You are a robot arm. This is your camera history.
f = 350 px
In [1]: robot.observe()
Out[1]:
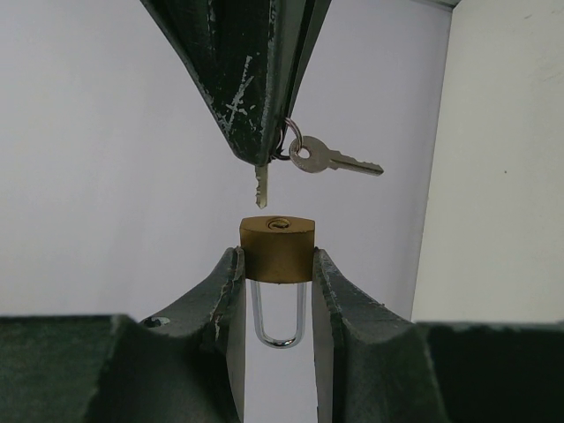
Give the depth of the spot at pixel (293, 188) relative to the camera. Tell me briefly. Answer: Around 0.66 m.
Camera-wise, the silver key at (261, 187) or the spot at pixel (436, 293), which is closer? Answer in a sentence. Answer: The closer one is the silver key at (261, 187).
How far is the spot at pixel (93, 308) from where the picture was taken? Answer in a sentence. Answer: I'd say 0.59 m.
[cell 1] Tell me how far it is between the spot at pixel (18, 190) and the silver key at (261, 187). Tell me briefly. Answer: Best guess: 0.64 m.
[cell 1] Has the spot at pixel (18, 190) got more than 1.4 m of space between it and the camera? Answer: nope
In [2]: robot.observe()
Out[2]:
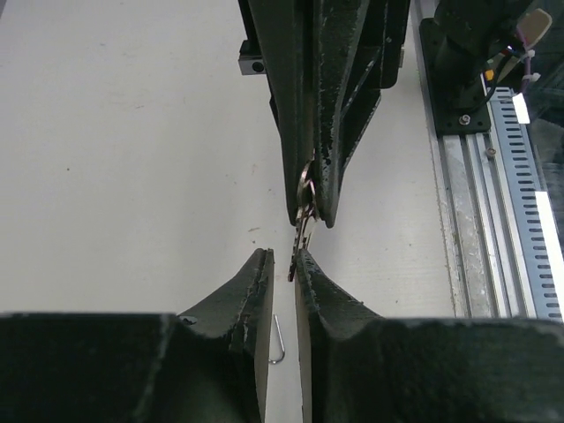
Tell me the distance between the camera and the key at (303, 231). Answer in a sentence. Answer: Its depth is about 0.13 m.
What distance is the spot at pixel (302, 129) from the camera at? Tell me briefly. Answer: Roughly 0.12 m from the viewpoint.
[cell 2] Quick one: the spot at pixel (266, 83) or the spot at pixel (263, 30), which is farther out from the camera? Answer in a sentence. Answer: The spot at pixel (266, 83) is the more distant one.
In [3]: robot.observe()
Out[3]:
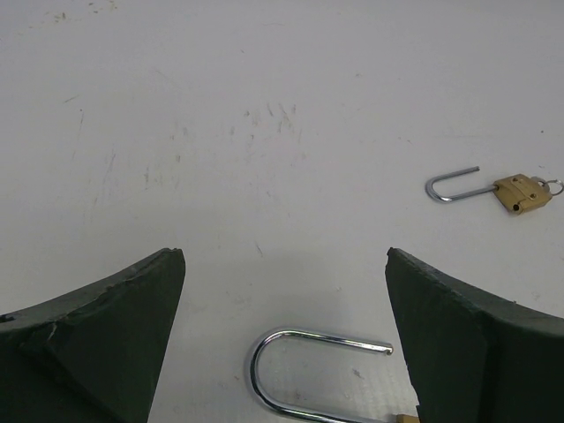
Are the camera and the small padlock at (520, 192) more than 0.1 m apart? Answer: yep
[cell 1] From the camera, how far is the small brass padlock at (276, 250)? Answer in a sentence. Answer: The small brass padlock at (276, 250) sits about 0.13 m away.
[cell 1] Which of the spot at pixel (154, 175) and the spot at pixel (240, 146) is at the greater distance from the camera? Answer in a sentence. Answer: It would be the spot at pixel (154, 175).
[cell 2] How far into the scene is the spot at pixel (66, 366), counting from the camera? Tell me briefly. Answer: Looks like 0.03 m.
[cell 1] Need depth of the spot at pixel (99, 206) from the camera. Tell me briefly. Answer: Looks like 0.61 m.
